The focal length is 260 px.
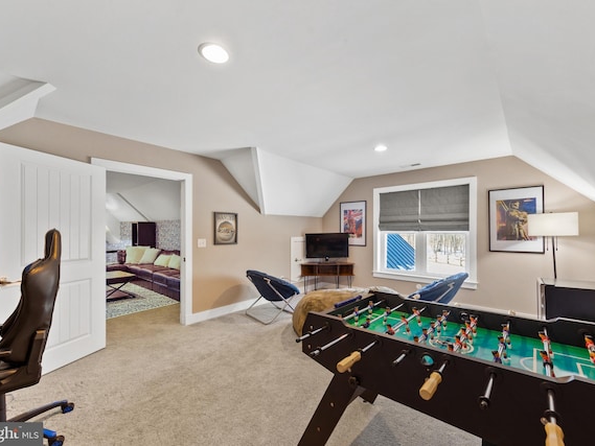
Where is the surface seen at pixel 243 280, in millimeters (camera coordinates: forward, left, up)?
(4362, 880, -944)

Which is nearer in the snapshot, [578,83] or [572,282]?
[578,83]

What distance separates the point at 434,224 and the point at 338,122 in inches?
112

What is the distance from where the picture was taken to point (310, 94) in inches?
82.8

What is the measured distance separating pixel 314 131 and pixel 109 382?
303 centimetres

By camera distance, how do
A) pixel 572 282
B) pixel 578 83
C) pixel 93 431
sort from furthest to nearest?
pixel 572 282
pixel 93 431
pixel 578 83

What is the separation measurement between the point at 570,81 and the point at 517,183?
2.99m

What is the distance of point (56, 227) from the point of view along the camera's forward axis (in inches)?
99.3

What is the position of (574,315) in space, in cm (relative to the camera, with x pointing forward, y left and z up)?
(265, -288, -97)

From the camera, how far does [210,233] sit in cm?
396

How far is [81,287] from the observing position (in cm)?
271

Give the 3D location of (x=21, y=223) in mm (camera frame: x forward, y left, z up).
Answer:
(2296, 2313, -1)

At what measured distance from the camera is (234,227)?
4.26 metres

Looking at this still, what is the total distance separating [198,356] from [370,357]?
85.5 inches

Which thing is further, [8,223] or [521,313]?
[521,313]

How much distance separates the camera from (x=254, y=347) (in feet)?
9.63

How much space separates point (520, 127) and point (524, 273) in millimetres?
2336

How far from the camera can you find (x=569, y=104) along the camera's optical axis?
4.83ft

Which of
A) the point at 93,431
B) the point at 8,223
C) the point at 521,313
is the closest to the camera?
the point at 93,431

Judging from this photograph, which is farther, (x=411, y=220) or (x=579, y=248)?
(x=411, y=220)

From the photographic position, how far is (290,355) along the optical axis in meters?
2.72

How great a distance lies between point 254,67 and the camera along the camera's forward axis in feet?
5.75

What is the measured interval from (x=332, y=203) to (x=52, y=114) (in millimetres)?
4432
